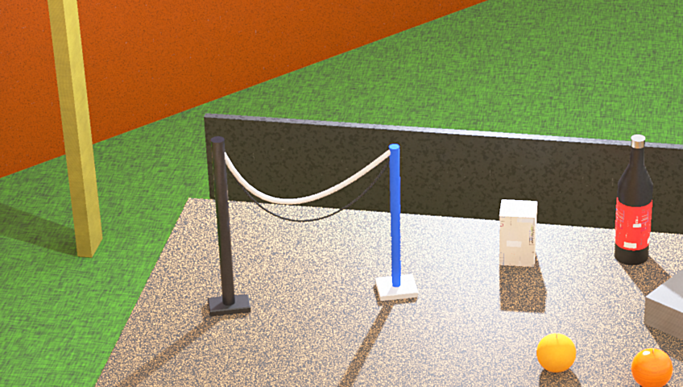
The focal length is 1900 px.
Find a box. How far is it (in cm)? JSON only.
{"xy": [517, 233], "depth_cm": 416.8}
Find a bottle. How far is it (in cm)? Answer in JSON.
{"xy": [634, 208], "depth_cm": 412.7}
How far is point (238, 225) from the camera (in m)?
4.39
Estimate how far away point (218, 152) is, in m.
3.89
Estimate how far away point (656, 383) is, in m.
3.77
